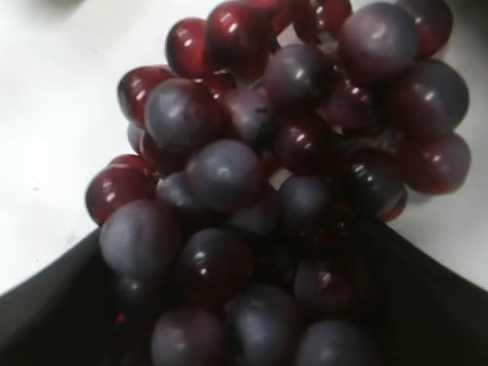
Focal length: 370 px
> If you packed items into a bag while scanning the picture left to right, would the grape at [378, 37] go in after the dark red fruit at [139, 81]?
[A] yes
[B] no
A
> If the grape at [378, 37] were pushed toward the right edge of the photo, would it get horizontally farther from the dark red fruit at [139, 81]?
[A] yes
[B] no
A
